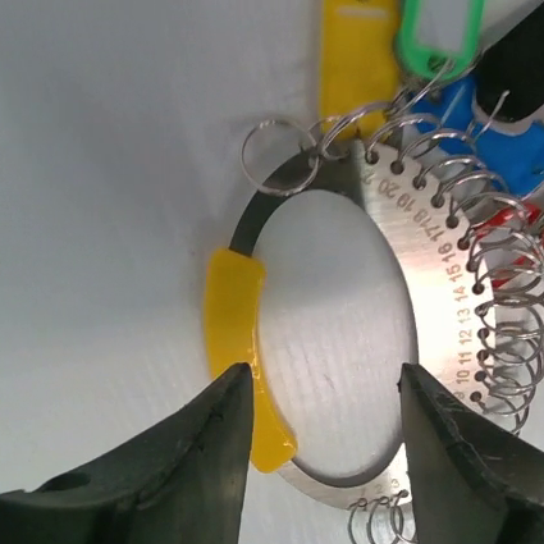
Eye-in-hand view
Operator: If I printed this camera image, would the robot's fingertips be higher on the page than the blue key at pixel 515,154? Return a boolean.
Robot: false
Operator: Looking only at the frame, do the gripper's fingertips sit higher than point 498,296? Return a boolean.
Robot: false
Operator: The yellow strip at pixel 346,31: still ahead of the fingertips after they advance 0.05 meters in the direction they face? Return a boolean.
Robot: true
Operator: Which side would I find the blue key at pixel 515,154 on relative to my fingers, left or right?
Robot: right
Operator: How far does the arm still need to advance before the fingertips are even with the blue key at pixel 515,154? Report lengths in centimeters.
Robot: 5.9
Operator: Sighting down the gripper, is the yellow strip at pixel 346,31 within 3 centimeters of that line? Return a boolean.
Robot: false
